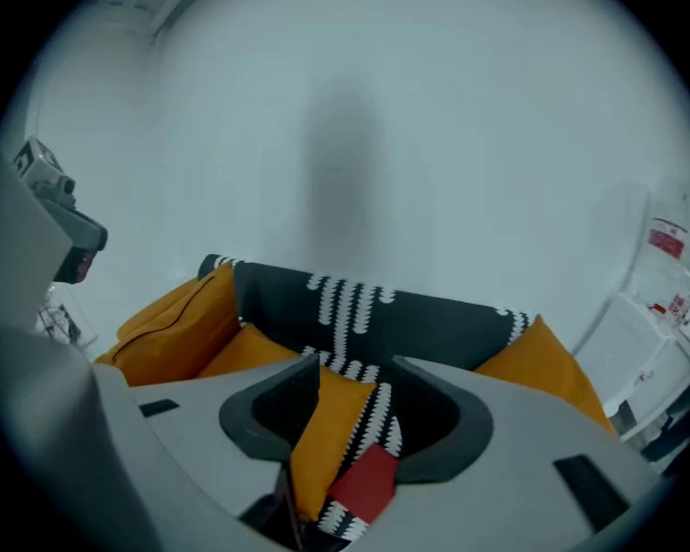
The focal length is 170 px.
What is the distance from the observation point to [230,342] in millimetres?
513

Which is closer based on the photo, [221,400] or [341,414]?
[221,400]

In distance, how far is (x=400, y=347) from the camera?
545mm

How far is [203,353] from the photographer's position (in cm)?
41.9

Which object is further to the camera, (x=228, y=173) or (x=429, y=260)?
(x=228, y=173)

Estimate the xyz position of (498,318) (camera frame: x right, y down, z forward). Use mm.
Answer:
(499, 143, 433)

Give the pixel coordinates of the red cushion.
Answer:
(365, 485)

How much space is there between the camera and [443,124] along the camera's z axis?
1.015ft

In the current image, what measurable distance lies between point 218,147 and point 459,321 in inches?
46.03

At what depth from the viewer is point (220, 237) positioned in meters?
0.775

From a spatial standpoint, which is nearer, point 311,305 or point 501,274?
point 501,274

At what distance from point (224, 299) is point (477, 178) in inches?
32.43

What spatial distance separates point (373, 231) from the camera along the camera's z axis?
0.507m

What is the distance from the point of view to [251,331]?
569 millimetres

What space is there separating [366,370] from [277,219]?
668 mm

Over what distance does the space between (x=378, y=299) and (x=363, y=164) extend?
41.6 centimetres

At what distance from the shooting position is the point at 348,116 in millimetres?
375

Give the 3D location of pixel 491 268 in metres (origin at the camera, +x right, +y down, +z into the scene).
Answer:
(0.444, -0.022, 0.418)
